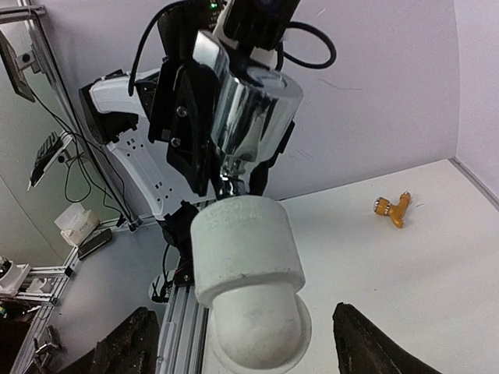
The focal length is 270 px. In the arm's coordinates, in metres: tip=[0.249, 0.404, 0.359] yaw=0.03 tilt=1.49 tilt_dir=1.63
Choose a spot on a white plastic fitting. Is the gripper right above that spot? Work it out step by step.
White plastic fitting: pixel (248, 272)
Going straight down, the gripper lands at: (249, 321)
Error right in the image ~ 0.008 m
Error up in the image ~ -0.003 m
Image right, in the arm's axes = (cos(yaw), sin(yaw)) = (cos(0.03), sin(0.03)) = (1.000, 0.030)
Image up, in the arm's axes = (-sin(yaw), cos(yaw)) = (-0.030, 1.000)
Move = error right * image right + error up * image up = 0.008 * (1.000, 0.030) + (-0.003) * (-0.030, 1.000) = (0.008, -0.003) m
New position = tip + move = (0.249, 0.404) + (0.008, -0.003) = (0.257, 0.401) m
Length of the move = sqrt(0.008**2 + (-0.003)**2) = 0.009 m
Lined up (within 0.02 m)? 0.009 < 0.02, so yes
